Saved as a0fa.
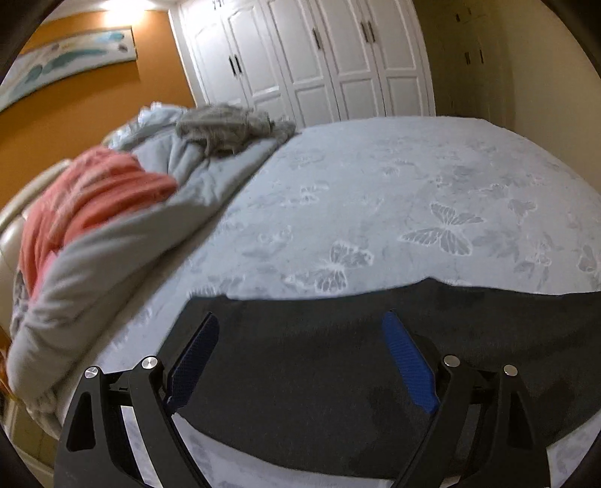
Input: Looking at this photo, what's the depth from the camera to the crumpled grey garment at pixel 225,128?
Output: around 0.946 m
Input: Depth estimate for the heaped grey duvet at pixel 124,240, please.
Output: around 0.363 m
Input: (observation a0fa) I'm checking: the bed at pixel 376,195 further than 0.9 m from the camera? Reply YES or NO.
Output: NO
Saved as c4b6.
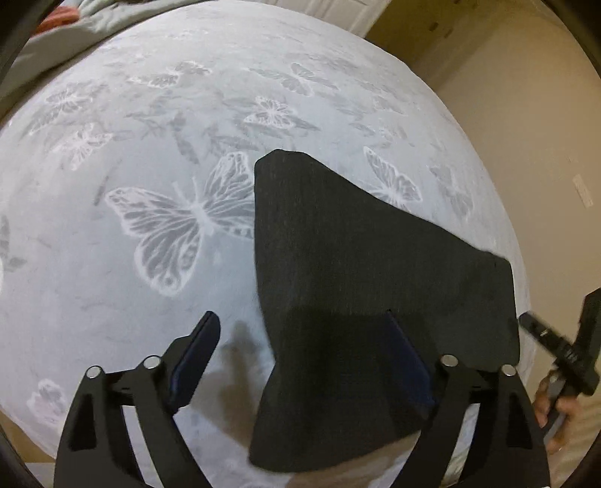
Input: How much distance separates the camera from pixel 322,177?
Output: around 0.202 m
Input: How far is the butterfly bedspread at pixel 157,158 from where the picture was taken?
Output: around 0.159 m
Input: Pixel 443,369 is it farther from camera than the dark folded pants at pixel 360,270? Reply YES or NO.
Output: NO
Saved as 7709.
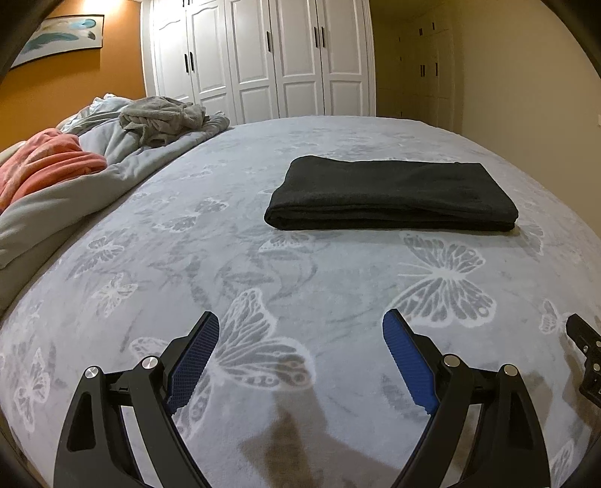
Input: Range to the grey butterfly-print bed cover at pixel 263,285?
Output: around 0.196 m
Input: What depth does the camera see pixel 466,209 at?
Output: around 0.213 m
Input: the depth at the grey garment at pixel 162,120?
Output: around 0.864 m
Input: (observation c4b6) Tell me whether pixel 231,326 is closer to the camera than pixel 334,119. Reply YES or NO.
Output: YES
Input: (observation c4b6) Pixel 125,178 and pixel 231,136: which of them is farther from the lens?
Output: pixel 231,136
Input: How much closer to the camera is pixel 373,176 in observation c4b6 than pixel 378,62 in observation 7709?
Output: 2.599 m
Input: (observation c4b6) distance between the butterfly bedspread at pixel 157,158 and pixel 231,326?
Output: around 0.152 m
